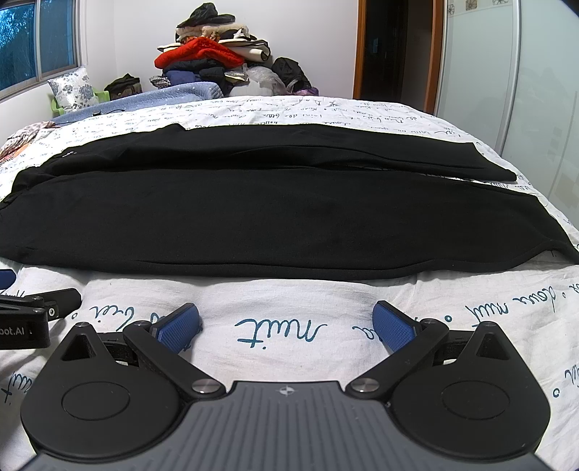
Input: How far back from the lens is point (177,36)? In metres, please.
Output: 1.68 m.
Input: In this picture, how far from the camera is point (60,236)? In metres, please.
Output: 0.19 m.
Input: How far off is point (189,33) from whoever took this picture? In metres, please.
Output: 1.57 m.
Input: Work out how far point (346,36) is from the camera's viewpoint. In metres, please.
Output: 1.83 m.
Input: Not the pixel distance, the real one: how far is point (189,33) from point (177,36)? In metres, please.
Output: 0.23 m.
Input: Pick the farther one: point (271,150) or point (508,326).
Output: Point (271,150).
